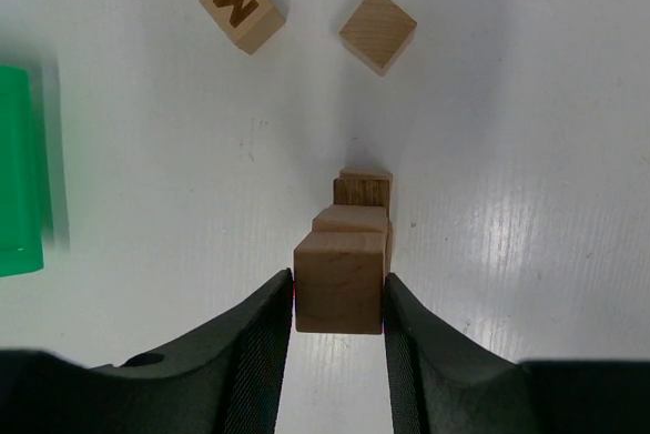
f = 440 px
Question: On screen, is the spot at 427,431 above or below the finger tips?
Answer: below

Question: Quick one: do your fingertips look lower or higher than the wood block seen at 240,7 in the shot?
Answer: lower

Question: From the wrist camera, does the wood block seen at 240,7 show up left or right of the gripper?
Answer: left

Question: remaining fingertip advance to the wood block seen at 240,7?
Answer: roughly 15.3 cm

